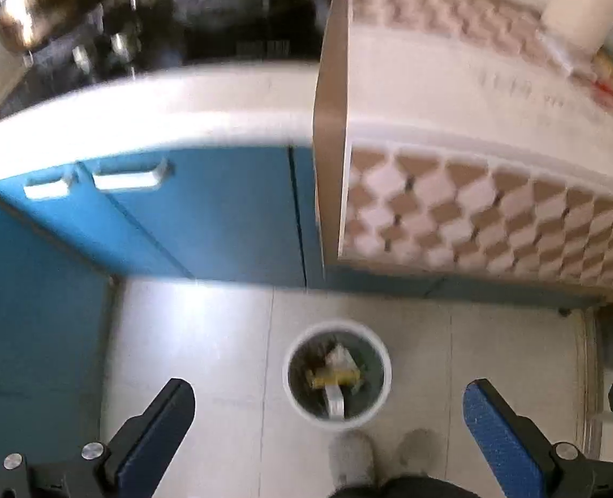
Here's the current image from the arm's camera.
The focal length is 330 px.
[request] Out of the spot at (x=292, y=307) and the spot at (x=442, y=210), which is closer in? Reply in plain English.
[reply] Between the spot at (x=292, y=307) and the spot at (x=442, y=210), the one closer to the camera is the spot at (x=442, y=210).
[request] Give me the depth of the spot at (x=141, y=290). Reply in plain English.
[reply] The spot at (x=141, y=290) sits 106.0 cm from the camera.
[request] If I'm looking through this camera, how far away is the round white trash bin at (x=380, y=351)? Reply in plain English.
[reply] Along the camera's viewing axis, the round white trash bin at (x=380, y=351) is 70.9 cm out.
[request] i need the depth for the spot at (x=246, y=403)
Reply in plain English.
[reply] From where the picture was taken, the spot at (x=246, y=403) is about 90.9 cm away.
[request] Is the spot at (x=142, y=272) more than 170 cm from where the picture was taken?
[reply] no
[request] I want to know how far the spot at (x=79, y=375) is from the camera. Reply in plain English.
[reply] Seen from the camera, the spot at (x=79, y=375) lies at a depth of 80.1 cm.
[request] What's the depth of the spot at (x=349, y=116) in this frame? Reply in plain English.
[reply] Relative to the camera, the spot at (x=349, y=116) sits at a depth of 31.4 cm.
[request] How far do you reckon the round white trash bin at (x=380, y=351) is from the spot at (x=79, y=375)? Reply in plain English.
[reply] Straight-line distance, the round white trash bin at (x=380, y=351) to the spot at (x=79, y=375): 91.2 cm.
